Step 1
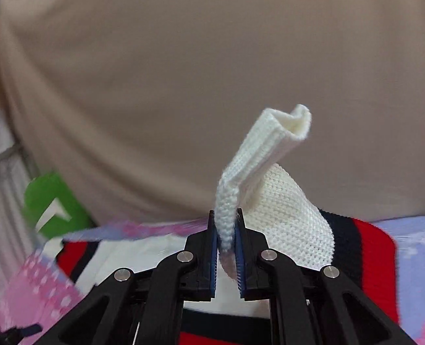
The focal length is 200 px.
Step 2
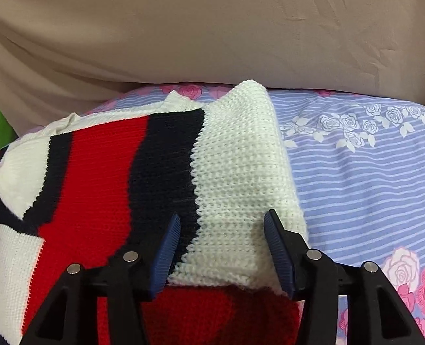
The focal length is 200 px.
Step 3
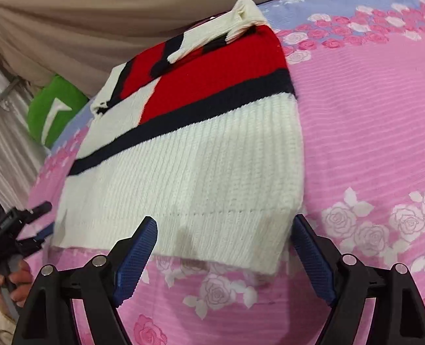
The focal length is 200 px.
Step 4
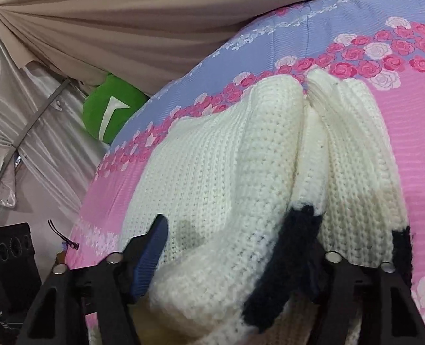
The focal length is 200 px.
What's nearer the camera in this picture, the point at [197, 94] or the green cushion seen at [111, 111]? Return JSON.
{"value": "point at [197, 94]"}
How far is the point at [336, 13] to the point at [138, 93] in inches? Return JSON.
{"value_in": 31.6}
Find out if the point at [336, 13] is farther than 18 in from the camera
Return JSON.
{"value": false}
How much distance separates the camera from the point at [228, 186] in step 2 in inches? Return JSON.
{"value_in": 5.6}
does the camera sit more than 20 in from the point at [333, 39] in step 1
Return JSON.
{"value": false}
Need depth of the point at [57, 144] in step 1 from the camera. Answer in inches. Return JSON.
{"value_in": 19.3}
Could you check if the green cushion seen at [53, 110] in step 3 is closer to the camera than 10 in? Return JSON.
{"value": false}
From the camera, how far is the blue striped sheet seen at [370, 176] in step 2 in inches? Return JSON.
{"value_in": 6.0}
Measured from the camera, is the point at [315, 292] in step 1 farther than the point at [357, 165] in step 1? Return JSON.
{"value": false}
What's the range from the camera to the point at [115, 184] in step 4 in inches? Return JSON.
{"value_in": 20.7}
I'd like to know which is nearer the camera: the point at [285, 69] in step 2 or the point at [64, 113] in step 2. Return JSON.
{"value": "point at [285, 69] in step 2"}
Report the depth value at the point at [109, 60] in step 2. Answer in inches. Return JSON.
{"value_in": 9.7}
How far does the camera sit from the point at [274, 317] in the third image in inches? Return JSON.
{"value_in": 3.7}
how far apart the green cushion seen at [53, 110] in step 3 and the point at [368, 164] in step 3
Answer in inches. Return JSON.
{"value_in": 40.4}
